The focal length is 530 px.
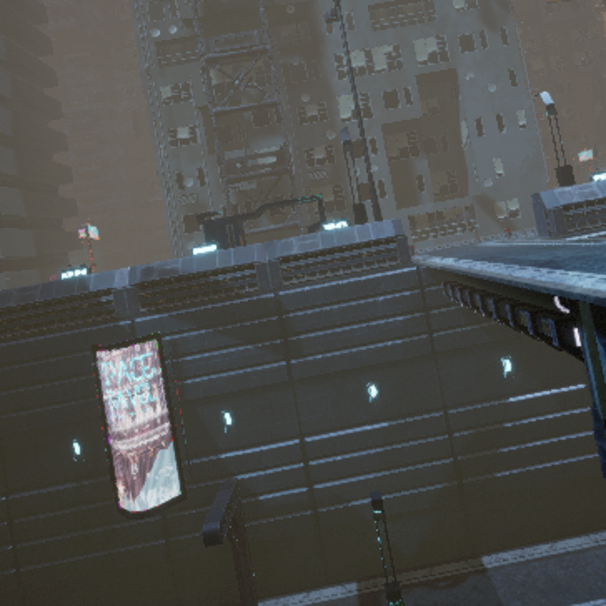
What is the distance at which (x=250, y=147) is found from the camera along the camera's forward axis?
34.2 m

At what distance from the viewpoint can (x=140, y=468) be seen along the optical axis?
23715 millimetres

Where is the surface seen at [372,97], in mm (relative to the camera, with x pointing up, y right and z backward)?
(14284, 4802, -34800)

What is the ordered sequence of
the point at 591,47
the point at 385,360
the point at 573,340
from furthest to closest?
1. the point at 591,47
2. the point at 385,360
3. the point at 573,340

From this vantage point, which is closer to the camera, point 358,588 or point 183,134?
point 358,588

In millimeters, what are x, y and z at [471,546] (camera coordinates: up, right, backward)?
(-9768, 7052, -23474)

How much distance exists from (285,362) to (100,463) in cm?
849

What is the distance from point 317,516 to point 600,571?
419 inches

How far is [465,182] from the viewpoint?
38685mm

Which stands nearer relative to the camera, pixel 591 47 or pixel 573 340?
pixel 573 340

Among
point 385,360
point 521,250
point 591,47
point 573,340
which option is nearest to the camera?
point 573,340

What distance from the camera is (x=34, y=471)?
2387cm

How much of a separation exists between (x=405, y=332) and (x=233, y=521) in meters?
9.69

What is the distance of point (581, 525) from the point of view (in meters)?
22.9

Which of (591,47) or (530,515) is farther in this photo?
(591,47)

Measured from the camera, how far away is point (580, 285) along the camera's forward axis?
8474 millimetres

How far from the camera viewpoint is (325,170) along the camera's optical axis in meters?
35.4

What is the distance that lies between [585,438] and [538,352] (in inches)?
153

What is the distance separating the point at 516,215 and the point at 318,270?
19.7 metres

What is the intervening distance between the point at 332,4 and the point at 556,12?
3639 centimetres

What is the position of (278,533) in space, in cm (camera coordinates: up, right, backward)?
(-896, -84, -2338)

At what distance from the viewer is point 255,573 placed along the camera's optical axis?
2383 cm

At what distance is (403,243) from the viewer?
22.1 m
